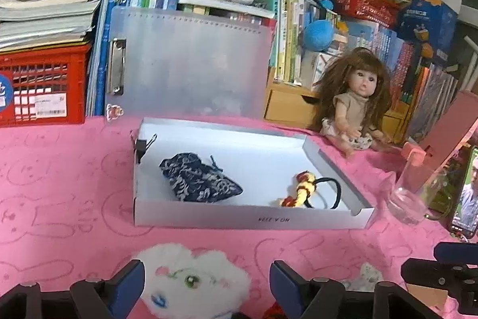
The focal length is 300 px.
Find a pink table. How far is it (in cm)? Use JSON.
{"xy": [10, 189], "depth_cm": 30.0}
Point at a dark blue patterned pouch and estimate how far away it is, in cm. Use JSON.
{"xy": [198, 183], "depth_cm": 32.0}
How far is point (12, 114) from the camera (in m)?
0.432
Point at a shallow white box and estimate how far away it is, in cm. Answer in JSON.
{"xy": [250, 217], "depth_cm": 31.0}
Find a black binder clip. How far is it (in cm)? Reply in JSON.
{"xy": [142, 143], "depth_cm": 37.6}
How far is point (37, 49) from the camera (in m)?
0.376
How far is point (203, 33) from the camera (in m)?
0.486
